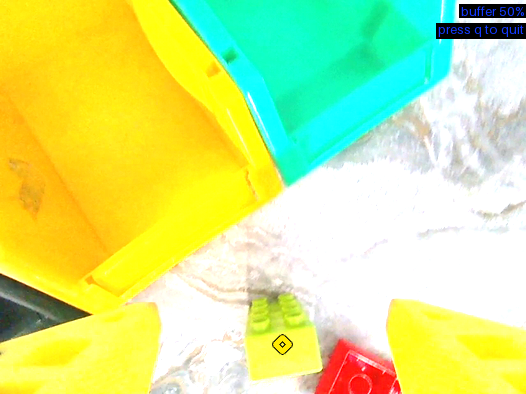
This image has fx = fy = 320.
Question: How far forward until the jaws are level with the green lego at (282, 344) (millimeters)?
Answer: 25 millimetres.

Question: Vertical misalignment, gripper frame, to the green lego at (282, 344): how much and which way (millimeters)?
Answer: Down by 41 millimetres.

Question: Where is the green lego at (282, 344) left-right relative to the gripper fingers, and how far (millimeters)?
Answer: Right by 5 millimetres.

